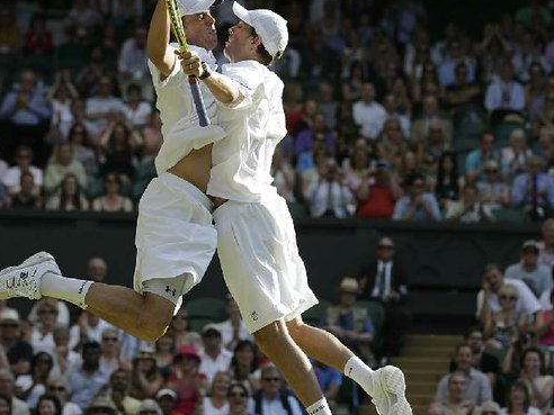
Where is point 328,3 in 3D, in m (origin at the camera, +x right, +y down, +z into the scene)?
(0.54, -2.13, 22.72)

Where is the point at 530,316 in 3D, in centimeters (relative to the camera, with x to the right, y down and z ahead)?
(202, 87, 1738)

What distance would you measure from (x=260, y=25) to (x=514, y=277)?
25.0ft

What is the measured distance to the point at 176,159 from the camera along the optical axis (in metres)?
10.8

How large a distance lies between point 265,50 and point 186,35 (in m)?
0.43

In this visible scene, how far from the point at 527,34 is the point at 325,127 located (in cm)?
324

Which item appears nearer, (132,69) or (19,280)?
(19,280)

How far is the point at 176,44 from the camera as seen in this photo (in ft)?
35.5

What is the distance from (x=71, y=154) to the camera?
19616mm

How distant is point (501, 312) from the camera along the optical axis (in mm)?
17498

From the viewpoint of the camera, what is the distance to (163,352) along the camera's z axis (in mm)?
17071

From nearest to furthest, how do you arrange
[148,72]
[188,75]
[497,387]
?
1. [188,75]
2. [497,387]
3. [148,72]

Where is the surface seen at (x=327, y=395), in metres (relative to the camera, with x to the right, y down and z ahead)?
(0.39, 1.45, 16.76)

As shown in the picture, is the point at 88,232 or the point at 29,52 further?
the point at 29,52

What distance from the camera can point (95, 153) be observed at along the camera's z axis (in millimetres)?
19901

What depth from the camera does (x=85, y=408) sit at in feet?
54.5

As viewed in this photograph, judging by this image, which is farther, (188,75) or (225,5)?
(225,5)

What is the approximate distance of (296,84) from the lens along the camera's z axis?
2074 centimetres

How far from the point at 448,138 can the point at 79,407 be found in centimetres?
538

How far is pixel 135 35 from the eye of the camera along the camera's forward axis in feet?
72.2

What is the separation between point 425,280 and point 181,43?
9249 mm

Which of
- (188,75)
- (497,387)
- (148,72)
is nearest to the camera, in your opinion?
(188,75)

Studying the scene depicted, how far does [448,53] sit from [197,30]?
11.5 m
